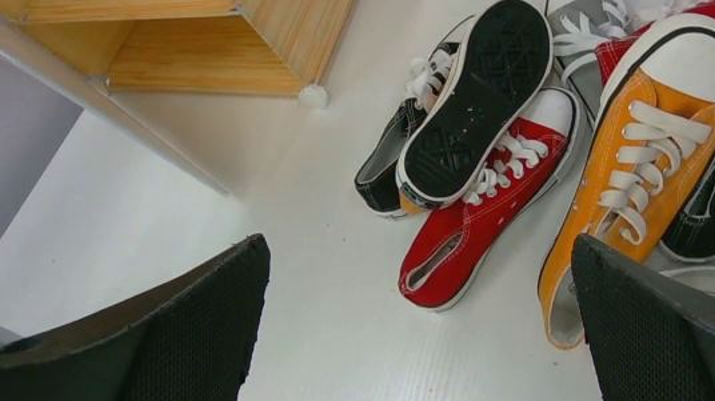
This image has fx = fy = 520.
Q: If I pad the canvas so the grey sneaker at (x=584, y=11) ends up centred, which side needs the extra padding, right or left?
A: Right
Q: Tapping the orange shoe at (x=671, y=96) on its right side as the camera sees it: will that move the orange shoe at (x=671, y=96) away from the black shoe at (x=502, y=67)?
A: No
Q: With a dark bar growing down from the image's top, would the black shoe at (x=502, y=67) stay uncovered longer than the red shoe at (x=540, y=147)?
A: No
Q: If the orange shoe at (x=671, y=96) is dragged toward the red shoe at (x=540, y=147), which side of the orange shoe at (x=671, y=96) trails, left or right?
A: Right
